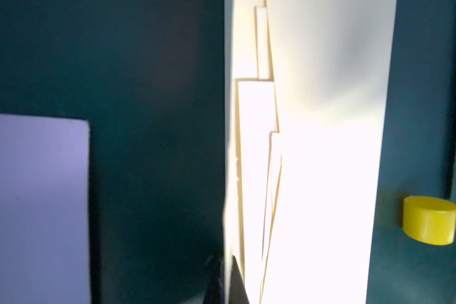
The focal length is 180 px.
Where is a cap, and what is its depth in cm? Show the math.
Pixel: (430, 220)
Edge pixels: (425, 243), (431, 197)
Apparent size = √((431 - 425)² + (243 - 197)²) = 46 px
Real size ≈ 3.3 cm
Distance = focal length × real size / apparent size = 180 × 3.3 / 46 = 12.9 cm
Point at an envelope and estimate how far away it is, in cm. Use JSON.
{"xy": [319, 177], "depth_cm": 10.9}
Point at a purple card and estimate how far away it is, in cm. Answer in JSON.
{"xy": [27, 205], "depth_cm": 7.0}
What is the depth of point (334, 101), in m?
0.106
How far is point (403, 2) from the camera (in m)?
0.115
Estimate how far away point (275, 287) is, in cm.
10.8
